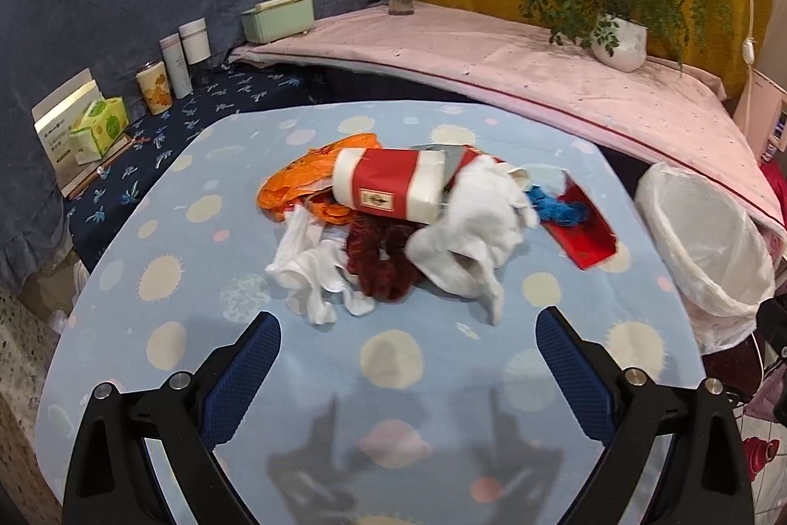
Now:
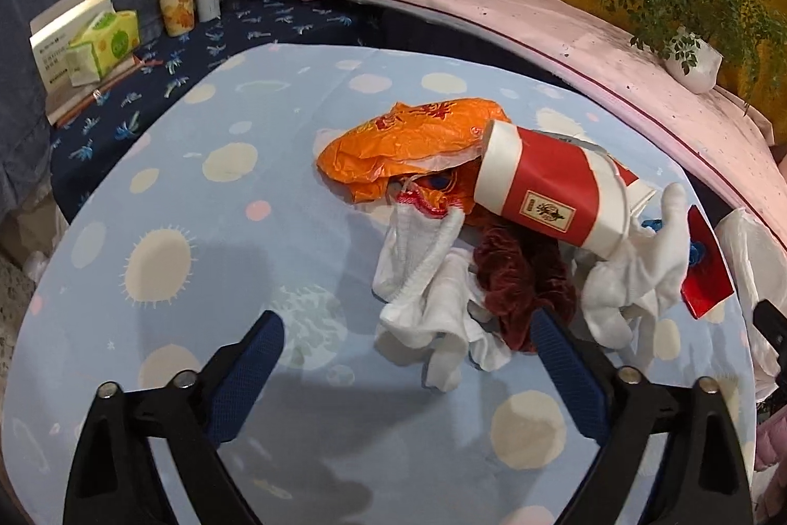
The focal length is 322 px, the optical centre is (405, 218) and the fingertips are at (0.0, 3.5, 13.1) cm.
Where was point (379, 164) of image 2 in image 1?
[285, 192]
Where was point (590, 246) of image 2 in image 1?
[414, 217]
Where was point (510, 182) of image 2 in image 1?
[350, 186]
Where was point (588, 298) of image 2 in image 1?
[409, 252]
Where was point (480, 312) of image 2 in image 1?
[347, 274]
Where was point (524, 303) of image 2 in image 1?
[365, 263]
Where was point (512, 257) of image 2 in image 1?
[360, 234]
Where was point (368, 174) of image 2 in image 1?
[279, 200]
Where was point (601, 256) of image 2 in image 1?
[425, 223]
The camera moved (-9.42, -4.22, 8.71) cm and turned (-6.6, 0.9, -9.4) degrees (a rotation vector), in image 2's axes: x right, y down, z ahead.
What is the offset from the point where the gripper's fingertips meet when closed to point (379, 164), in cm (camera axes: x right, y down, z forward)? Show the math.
Match in image 1: (285, 192)
Lens distortion: too large to triangulate
Depth by eye ≈ 19.3 cm
Right of the camera = (x - centre x) · depth / focal length = (379 - 405) · 19.3 / 322 = -1.6 cm
Down from the camera = (y - centre y) · depth / focal length = (164 - 218) · 19.3 / 322 = -3.2 cm
Offset = (right, down, depth) - fingertips = (-1.6, -3.2, 19.3) - (0.0, 3.5, 13.1) = (-1.6, -6.7, 6.2) cm
Between the fingers? no
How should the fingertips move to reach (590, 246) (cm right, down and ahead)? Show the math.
Match in image 1: (414, 217)
Lens distortion: too large to triangulate
Depth by eye ≈ 15.0 cm
Right of the camera ≈ 9.8 cm
Down from the camera ≈ 1.5 cm
Offset = (right, down, depth) - fingertips = (9.8, 1.5, 15.0) - (0.0, 3.5, 13.1) = (9.8, -2.0, 1.9) cm
Between the fingers? no
